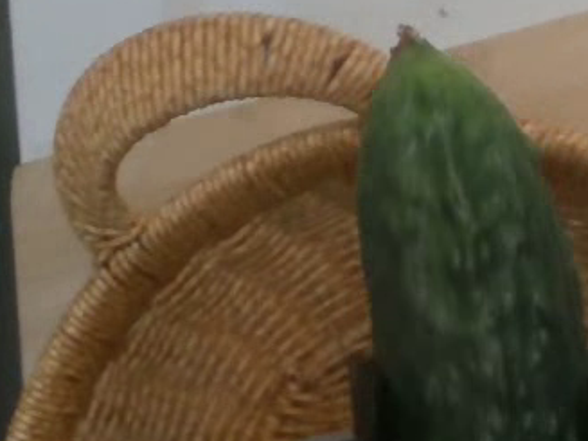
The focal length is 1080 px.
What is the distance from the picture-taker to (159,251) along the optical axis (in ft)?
1.05

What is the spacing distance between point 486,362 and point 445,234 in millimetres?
19

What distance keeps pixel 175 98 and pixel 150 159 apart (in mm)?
138

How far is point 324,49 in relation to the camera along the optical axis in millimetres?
260

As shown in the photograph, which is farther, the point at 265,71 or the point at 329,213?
the point at 329,213

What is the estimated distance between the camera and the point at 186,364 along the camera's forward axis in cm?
34.5

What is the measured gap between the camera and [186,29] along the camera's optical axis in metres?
0.26

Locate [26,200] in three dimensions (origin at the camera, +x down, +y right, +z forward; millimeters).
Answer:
(-8, -104, 422)

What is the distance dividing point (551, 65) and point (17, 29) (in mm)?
228

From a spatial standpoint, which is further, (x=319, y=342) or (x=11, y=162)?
(x=11, y=162)

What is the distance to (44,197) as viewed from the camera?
1.369ft

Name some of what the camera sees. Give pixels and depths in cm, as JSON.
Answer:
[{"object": "cucumber", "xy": [475, 324], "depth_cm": 15.6}]

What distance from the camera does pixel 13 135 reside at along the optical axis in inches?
17.89

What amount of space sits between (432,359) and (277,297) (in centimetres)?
18.6

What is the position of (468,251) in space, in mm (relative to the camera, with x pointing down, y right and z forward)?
(4, 25, 158)

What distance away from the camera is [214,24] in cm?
26.0

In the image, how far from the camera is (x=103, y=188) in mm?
301

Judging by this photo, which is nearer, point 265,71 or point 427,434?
point 427,434
